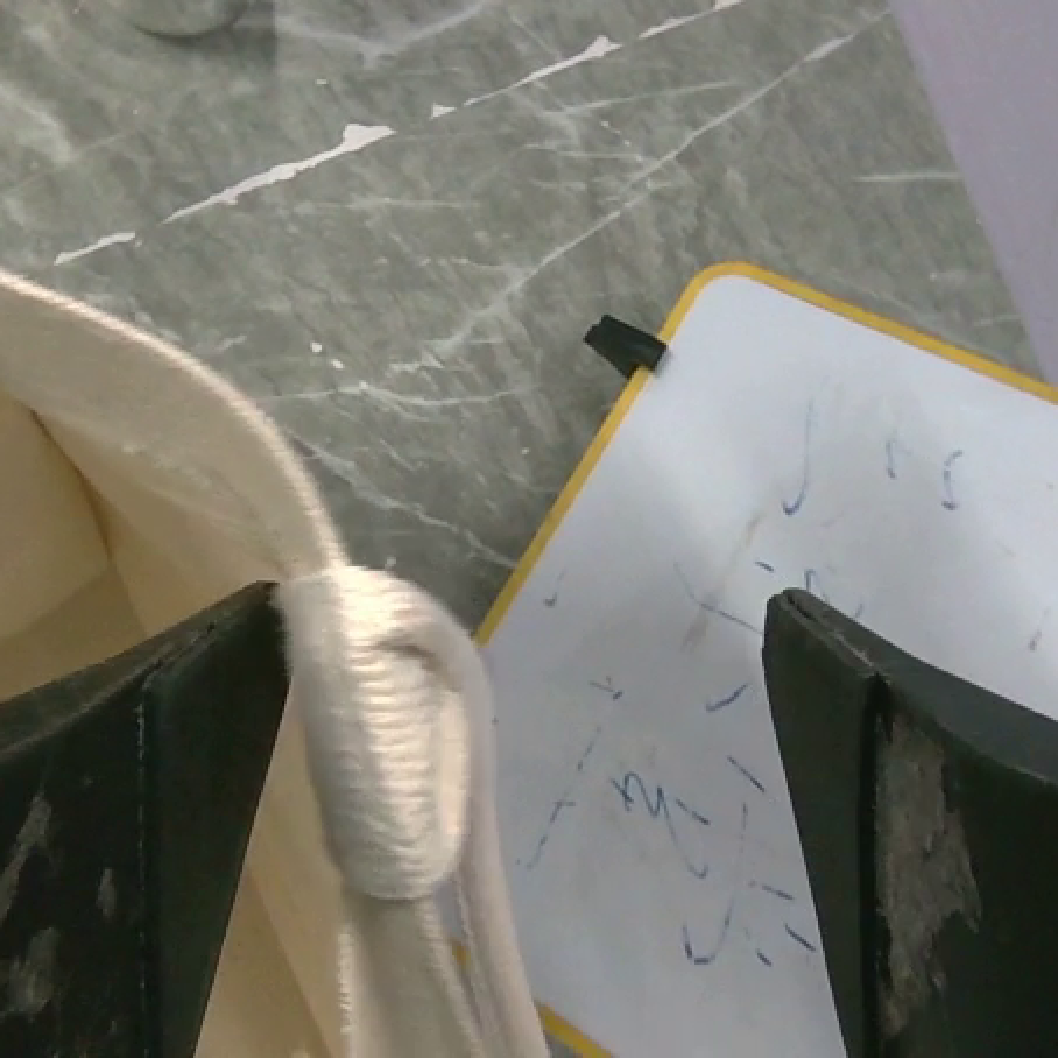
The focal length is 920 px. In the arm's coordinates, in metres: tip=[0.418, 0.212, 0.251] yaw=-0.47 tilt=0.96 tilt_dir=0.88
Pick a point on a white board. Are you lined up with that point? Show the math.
White board: pixel (812, 446)
Where the gripper would land if lowered straight down: (373, 556)
Offset right in the image ≈ 0.164 m
Offset up in the image ≈ 0.045 m
Image right, in the arm's axes = (cos(yaw), sin(yaw)) = (cos(-0.47), sin(-0.47)) = (0.892, -0.453)
Image up, in the arm's axes = (-sin(yaw), cos(yaw)) = (0.453, 0.892)
Move = offset right × image right + offset up × image up = 0.164 × (0.892, -0.453) + 0.045 × (0.453, 0.892) = (0.167, -0.034) m
New position = tip + move = (0.418, 0.212) + (0.167, -0.034) = (0.585, 0.178) m
Distance to move = √(0.167² + (-0.034)²) = 0.170 m
Lined up (within 0.02 m)? 0.170 ≥ 0.02, so no
